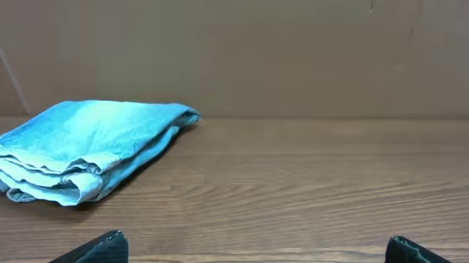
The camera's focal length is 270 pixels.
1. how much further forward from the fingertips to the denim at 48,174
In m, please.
0.210 m in the pointing direction.
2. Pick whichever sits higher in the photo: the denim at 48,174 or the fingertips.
The denim at 48,174 is higher in the photo.
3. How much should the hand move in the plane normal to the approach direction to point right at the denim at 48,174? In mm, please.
It's 256 mm to the left and 99 mm down in the gripper's frame.
